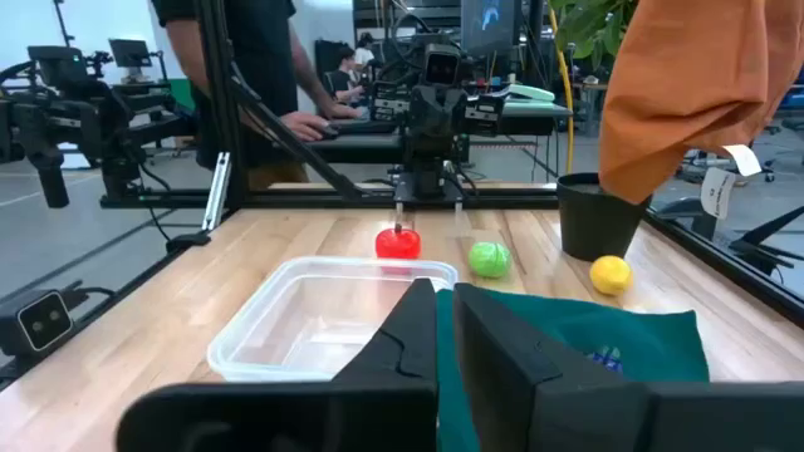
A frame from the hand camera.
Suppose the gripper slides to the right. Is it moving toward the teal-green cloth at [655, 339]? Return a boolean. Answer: True
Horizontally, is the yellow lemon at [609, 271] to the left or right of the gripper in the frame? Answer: right
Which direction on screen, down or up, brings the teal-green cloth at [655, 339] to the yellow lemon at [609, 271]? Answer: up
